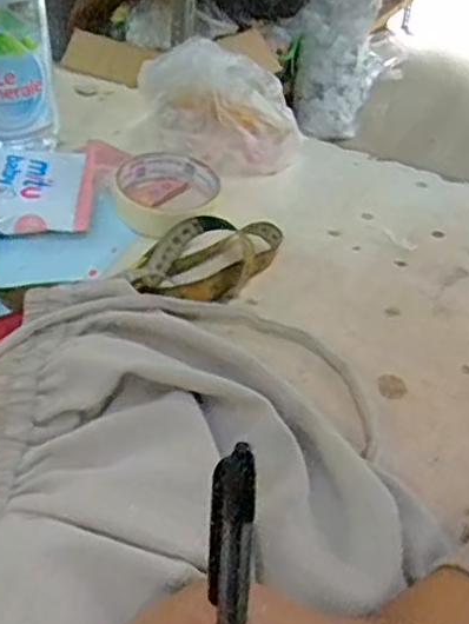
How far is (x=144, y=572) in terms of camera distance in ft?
0.99

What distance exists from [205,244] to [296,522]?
219mm

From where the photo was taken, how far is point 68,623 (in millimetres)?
294

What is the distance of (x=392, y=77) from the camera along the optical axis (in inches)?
99.47

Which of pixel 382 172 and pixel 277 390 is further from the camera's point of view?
pixel 382 172

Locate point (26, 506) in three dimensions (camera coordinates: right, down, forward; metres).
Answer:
(-0.092, 0.085, 0.327)

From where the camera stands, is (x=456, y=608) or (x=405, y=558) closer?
(x=456, y=608)

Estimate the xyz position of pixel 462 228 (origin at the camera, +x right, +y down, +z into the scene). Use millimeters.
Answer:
(180, -66, 557)

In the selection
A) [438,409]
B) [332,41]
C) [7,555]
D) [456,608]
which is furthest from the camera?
[332,41]

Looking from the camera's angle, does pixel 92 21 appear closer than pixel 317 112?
Yes

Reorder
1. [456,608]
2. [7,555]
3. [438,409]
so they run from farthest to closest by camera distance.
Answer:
1. [438,409]
2. [7,555]
3. [456,608]

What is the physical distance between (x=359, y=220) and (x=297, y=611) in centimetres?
35.0

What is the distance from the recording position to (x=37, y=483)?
344mm

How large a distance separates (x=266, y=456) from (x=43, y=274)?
0.720 feet

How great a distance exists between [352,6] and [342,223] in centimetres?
204.1

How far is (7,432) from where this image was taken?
36.7 centimetres

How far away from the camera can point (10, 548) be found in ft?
1.03

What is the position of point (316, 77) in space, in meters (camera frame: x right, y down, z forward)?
(0.262, -0.747, 2.174)

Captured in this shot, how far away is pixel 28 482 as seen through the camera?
0.35 metres

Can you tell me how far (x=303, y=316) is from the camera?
0.48m

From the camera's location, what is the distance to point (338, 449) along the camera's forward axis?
0.37m

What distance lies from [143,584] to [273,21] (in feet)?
6.69

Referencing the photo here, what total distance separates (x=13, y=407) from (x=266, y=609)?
0.575 ft
